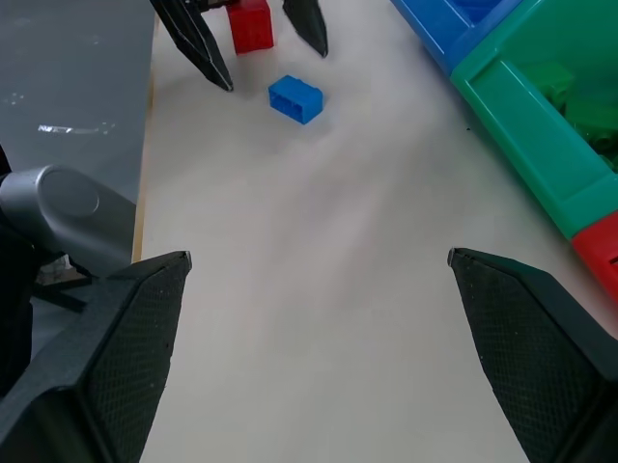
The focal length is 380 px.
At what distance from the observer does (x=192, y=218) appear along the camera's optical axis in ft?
0.706

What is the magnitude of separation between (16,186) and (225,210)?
0.805 ft

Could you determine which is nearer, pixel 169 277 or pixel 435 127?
pixel 169 277

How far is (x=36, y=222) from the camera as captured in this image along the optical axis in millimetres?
342

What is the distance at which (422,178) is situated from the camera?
22.2 cm

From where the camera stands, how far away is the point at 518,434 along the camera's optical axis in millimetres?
72

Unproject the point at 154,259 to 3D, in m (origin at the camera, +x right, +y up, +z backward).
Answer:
(-0.035, -0.007, -0.088)

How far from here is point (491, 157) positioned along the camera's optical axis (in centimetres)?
22.6

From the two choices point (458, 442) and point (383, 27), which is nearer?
point (458, 442)

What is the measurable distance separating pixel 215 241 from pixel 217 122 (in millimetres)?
99

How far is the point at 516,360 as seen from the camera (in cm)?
7.3

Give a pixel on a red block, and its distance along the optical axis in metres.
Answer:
(250, 24), 0.289 metres

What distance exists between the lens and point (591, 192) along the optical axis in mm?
165

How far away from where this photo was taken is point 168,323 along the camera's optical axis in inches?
3.36

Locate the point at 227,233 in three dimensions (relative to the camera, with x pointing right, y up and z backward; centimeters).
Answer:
(-4.1, -0.2, -20.8)

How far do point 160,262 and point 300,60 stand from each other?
0.260 metres

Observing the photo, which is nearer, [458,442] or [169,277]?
[169,277]
